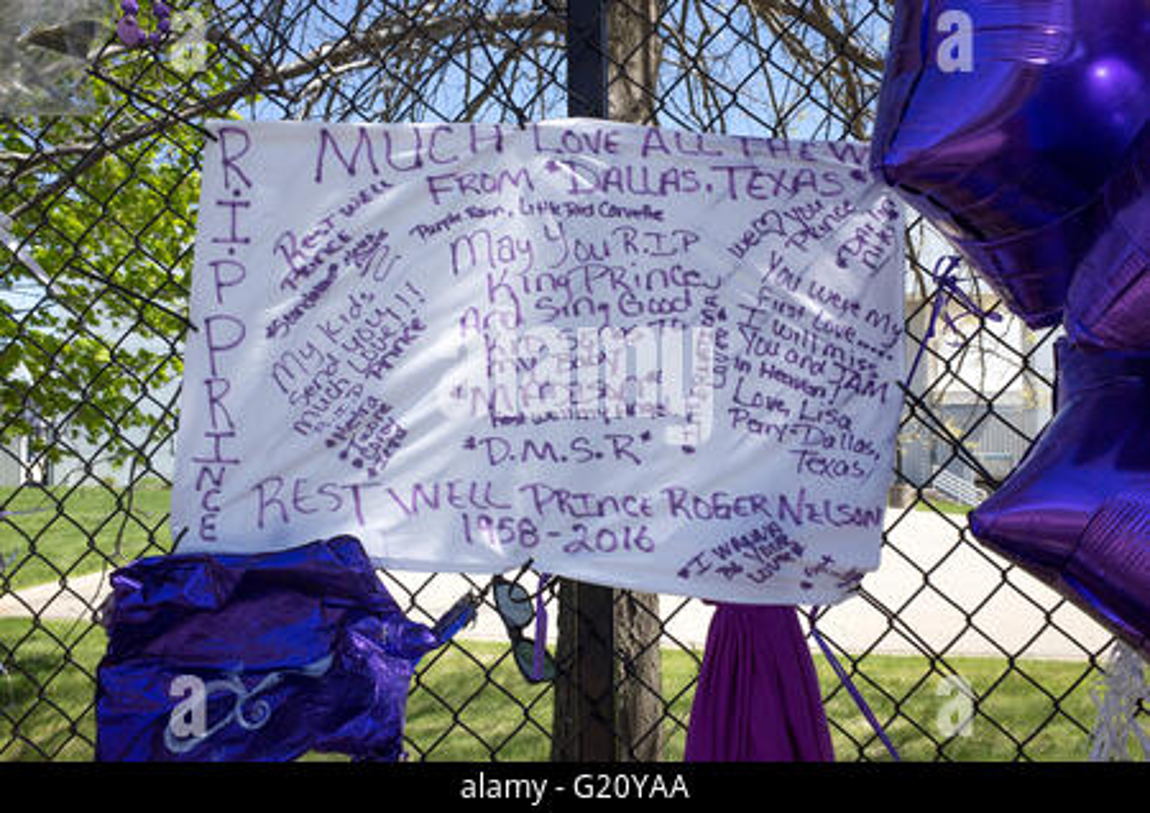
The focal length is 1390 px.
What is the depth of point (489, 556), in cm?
156.5
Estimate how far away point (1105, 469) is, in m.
1.25
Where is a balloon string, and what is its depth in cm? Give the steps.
Pixel: (852, 686)
Edge pixels: (808, 614), (898, 760)
Size in pixels = √((898 − 808)² + (760 − 614)²) = 172 px
True size ≈ 19.2 cm
Depth = focal length × true size / size in pixels = 1390 × 19.2 / 172 = 155.2 cm
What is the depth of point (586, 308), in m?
1.59
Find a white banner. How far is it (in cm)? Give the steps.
Pixel: (545, 351)
Edge pixels: (192, 320), (898, 377)
Size in pixels = √((898 − 192)² + (377 − 320)²) = 708 px
True size ≈ 81.3 cm
Depth = focal length × true size / size in pixels = 1390 × 81.3 / 708 = 159.6 cm
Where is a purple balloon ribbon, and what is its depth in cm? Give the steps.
Pixel: (540, 627)
Edge pixels: (537, 678), (543, 573)
Size in pixels = √((543 − 537)² + (678 − 573)²) = 105 px
True size ≈ 11.9 cm
Depth = focal length × true size / size in pixels = 1390 × 11.9 / 105 = 157.5 cm
